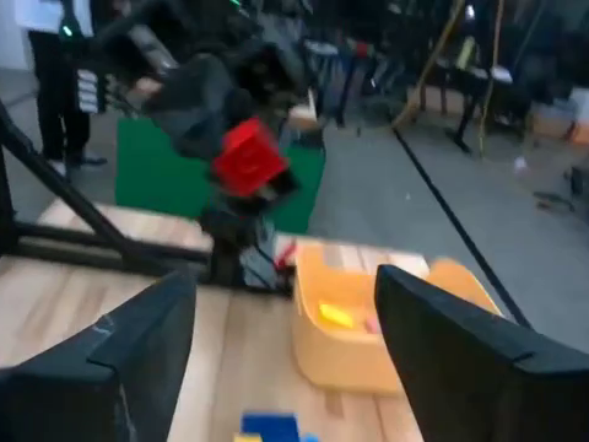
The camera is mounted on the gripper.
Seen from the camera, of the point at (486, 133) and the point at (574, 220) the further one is the point at (486, 133).
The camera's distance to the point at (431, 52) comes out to 14.5 feet.
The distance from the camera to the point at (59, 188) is 1.8 feet.
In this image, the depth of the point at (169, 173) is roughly 5.3 feet.
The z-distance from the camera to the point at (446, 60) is 14.7 feet.
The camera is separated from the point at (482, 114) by 15.6 feet.
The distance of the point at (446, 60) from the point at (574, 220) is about 6.9 feet.
